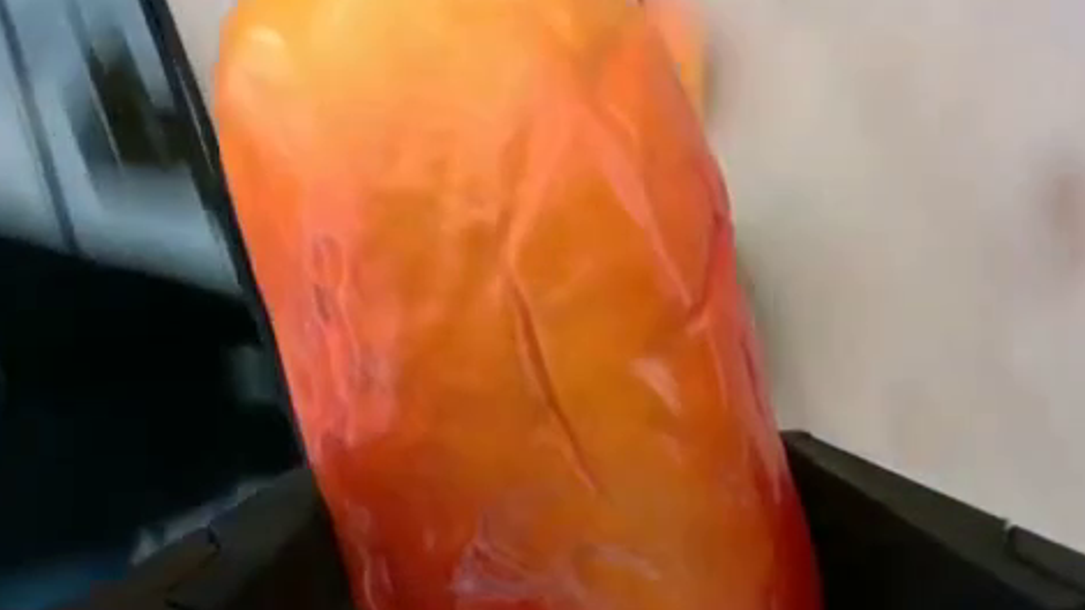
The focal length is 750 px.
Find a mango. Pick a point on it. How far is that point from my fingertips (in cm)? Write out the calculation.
Where the fingertips would meet: pixel (572, 460), depth ~ 10.9 cm
Mango: pixel (520, 354), depth ~ 6.6 cm
Forward = object depth - fingertip depth = 6.6 - 10.9 = -4.3 cm
Right of the fingertips ~ -0.9 cm
Down from the fingertips ~ -1.7 cm
Distance = sqrt(forward**2 + right**2 + down**2) = sqrt((-4.3)**2 + (-0.9)**2 + (-1.7)**2) = 4.7 cm
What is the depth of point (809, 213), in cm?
19.7
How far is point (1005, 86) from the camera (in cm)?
17.0
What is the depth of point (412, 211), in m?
0.065
